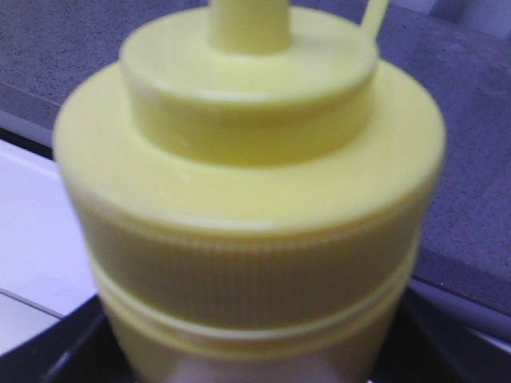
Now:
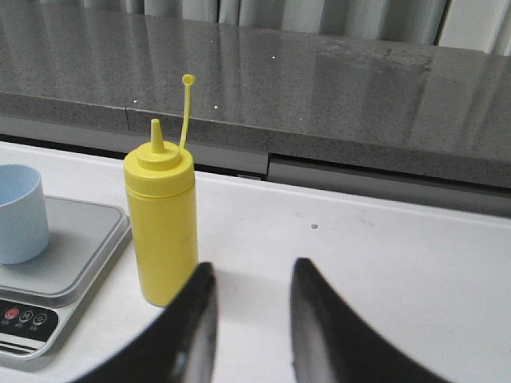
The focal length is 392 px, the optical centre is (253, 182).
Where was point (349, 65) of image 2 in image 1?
[479, 86]
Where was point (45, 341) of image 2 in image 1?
out of view
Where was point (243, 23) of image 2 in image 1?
out of view
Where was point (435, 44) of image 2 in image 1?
out of view
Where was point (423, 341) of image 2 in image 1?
out of view
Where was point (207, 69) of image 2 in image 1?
hidden
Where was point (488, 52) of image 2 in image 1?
out of view
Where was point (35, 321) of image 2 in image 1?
out of view
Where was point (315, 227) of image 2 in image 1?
out of view
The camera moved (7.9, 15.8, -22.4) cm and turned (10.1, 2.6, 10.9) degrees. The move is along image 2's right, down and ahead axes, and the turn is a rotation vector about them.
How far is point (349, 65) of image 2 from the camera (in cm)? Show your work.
Same point in image 1: (479, 86)
Lens distortion: small
Without the rotation = (479, 86) rotated by (-10.1, -2.6, -10.9) degrees = (434, 121)
Parallax in x = 434 − 349 = 85 px
Pixels from centre = 434 − 253 = 181 px
Depth = (focal length × move right − pixels from centre × move ahead) ÷ parallax = (392 × 7.9 − 181 × (-22.4)) ÷ 85 = (3096.8 − (-4054.4)) ÷ 85 = 7151.2 ÷ 85 = 84.1 cm
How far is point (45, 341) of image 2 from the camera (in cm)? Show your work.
Same point in image 1: out of view, so can't triangulate
Estimated depth ≈ 35.1 cm
